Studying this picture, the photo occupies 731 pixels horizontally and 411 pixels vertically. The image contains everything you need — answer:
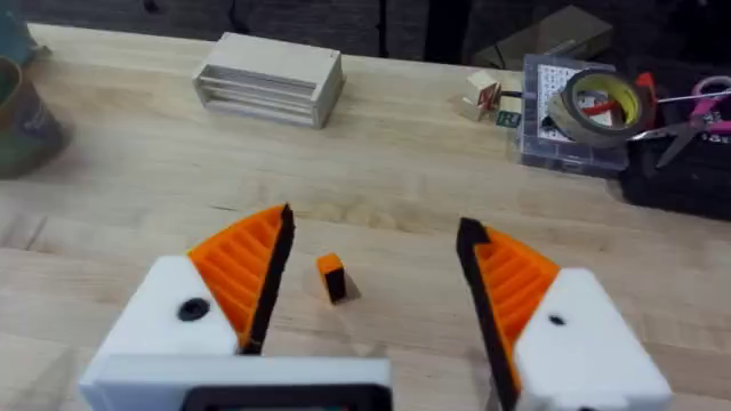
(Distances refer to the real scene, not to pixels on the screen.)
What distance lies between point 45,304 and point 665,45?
257.2cm

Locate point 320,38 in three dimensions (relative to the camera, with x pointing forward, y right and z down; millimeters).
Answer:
(2120, -254, -818)

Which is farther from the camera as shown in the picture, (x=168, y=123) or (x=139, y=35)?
(x=139, y=35)

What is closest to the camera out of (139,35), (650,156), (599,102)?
(650,156)

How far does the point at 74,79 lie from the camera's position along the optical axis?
0.650 m

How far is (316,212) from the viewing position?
0.515 m

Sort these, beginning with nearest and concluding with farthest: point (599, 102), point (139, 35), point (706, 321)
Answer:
point (706, 321), point (599, 102), point (139, 35)

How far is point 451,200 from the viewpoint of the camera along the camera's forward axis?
526 mm

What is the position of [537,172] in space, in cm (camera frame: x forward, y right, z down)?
(54.8, 21.9, -3.4)

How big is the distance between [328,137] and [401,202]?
0.146 m

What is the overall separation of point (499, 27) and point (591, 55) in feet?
1.512

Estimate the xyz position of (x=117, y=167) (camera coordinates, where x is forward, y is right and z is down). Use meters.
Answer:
(0.555, -0.337, -0.043)

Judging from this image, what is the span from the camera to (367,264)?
47.8 cm

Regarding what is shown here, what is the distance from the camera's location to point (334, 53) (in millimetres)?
604

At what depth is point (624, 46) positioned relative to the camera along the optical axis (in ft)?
6.754

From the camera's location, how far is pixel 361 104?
2.029ft

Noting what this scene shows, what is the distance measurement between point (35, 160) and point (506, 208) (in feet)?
2.004

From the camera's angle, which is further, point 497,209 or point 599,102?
point 599,102

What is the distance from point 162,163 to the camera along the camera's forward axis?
1.829ft

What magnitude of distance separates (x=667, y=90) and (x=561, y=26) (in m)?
1.650

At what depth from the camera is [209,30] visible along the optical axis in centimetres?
216.3

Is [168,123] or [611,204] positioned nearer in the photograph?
[611,204]

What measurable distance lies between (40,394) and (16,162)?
29.7 cm
